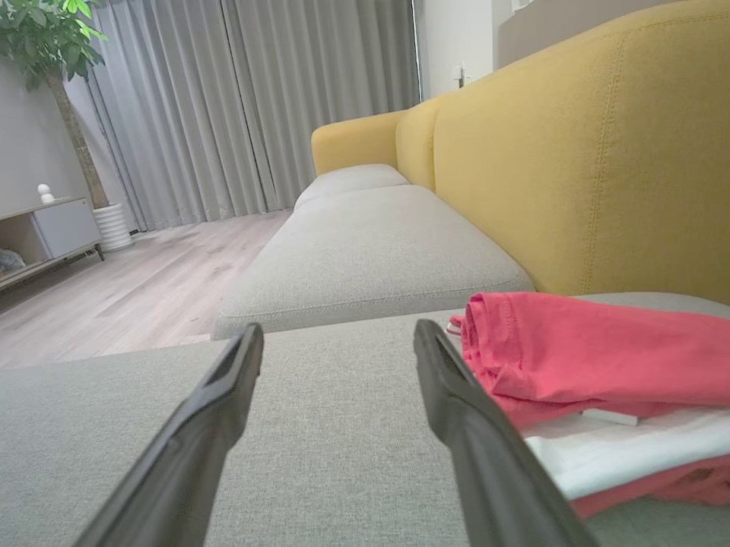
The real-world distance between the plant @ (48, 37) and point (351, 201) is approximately 281.6 centimetres.
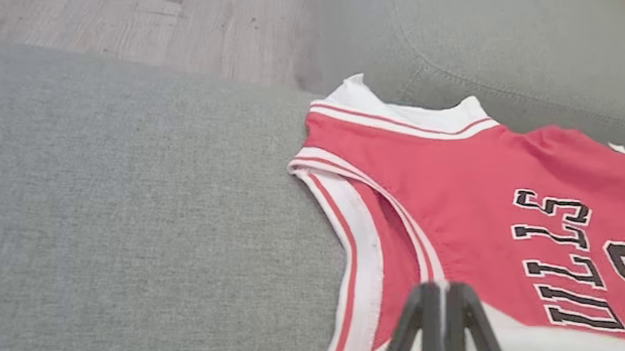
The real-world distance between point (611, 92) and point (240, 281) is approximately 56.0 centimetres.
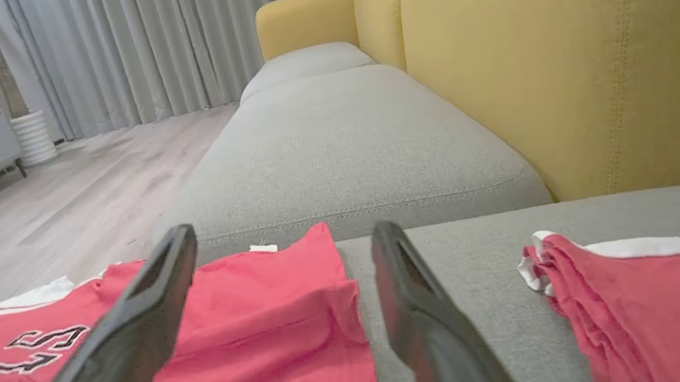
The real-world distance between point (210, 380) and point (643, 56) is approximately 50.9 centimetres.
